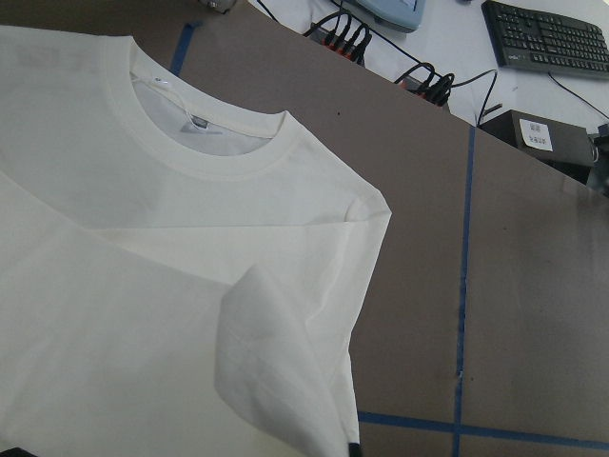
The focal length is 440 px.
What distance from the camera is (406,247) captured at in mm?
523

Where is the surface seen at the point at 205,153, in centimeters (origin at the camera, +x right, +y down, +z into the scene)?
(-9.6, -7.4, 42.5)

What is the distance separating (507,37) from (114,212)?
832mm

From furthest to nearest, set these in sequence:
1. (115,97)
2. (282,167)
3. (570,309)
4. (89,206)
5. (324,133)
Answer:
(570,309)
(324,133)
(282,167)
(115,97)
(89,206)

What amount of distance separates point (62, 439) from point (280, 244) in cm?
23.9

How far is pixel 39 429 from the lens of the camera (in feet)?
1.028

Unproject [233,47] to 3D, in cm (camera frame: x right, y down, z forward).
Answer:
(-7.5, -19.4, 46.7)

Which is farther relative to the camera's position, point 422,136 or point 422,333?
point 422,136

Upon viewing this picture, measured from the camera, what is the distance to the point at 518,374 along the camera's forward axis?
0.568 meters

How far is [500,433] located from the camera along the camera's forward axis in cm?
53.1

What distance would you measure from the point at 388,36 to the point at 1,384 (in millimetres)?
690

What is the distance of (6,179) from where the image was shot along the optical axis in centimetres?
33.9

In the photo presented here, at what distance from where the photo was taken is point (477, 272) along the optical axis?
570mm

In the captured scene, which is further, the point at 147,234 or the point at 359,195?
the point at 359,195

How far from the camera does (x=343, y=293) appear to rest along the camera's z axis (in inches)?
18.35

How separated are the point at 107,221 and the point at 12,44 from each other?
165mm

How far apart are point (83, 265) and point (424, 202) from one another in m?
0.388

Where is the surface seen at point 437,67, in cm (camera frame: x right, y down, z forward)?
(22.8, -28.3, 76.5)

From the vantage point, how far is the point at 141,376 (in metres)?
0.354

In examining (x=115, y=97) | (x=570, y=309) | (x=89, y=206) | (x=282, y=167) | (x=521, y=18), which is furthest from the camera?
(x=521, y=18)

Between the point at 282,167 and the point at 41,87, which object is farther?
the point at 282,167

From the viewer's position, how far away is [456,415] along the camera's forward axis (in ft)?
1.652

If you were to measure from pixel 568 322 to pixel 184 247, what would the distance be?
0.563 metres
